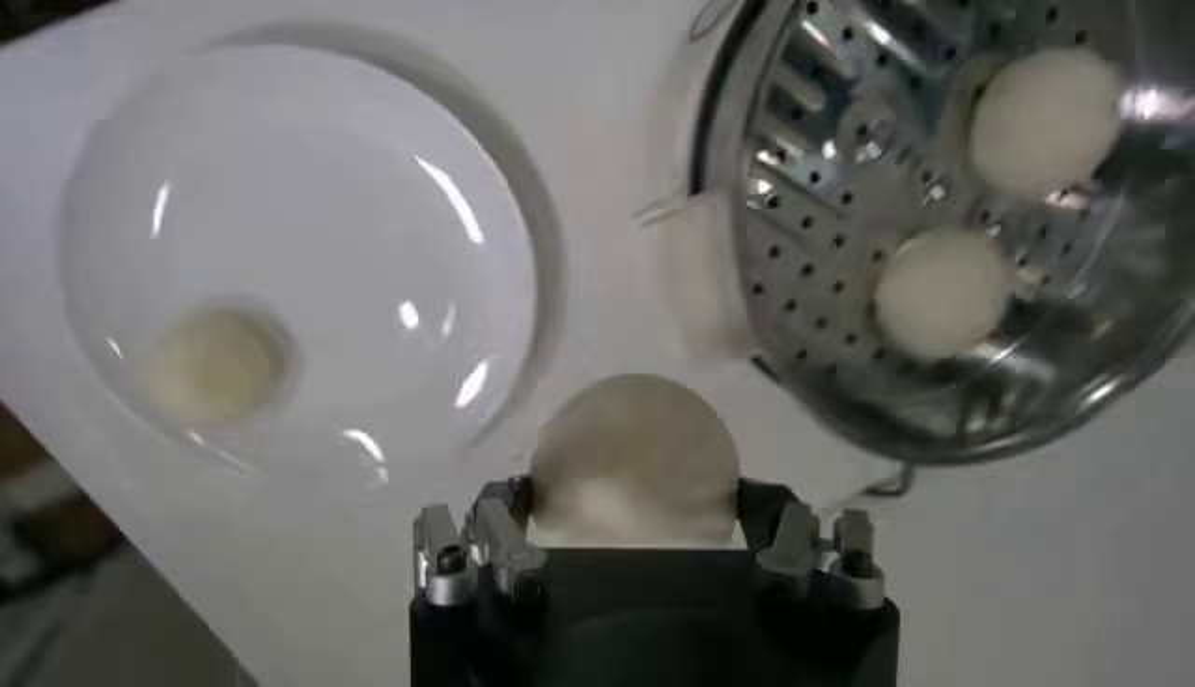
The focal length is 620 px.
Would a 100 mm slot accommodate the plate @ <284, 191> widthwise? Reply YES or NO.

NO

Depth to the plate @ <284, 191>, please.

427 mm

